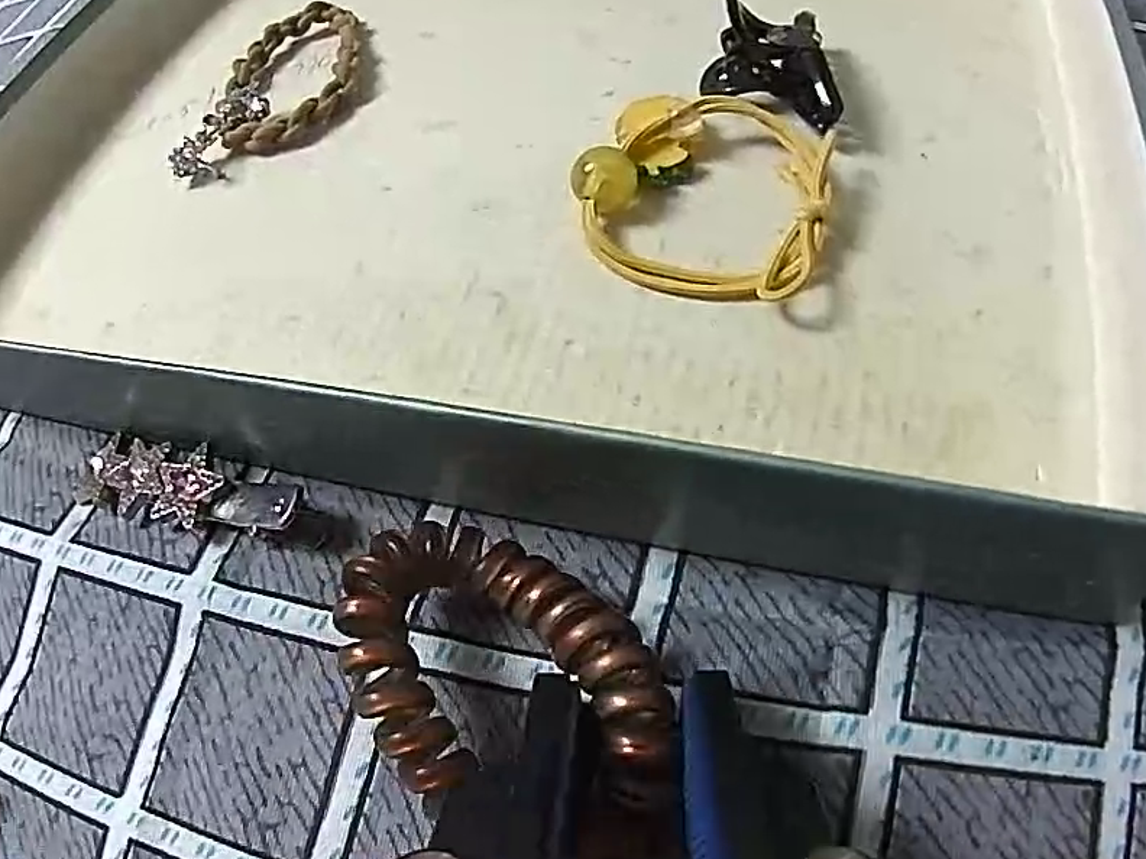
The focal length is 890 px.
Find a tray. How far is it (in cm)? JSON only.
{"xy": [980, 415], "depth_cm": 15.0}
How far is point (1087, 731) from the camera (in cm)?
12.2
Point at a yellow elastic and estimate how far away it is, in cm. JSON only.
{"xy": [659, 129], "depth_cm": 17.8}
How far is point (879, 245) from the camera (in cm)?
17.0
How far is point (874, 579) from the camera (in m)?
0.134
